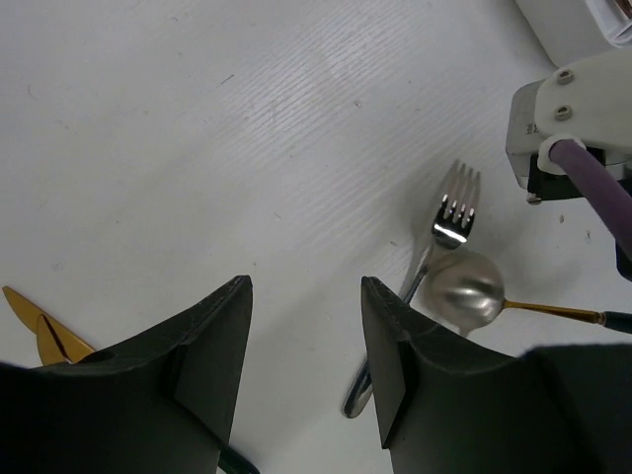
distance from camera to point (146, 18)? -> Roughly 22.1 cm.
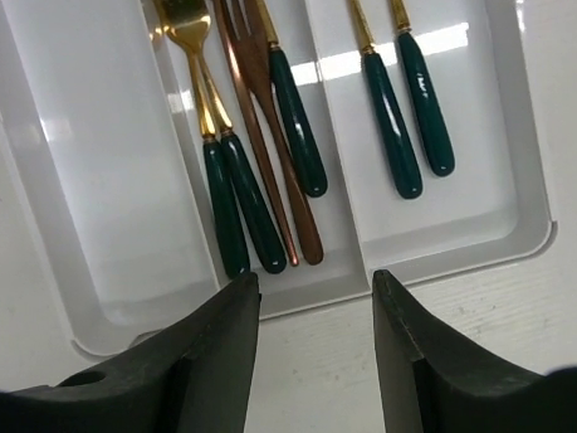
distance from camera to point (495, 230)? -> Roughly 29.2 cm.
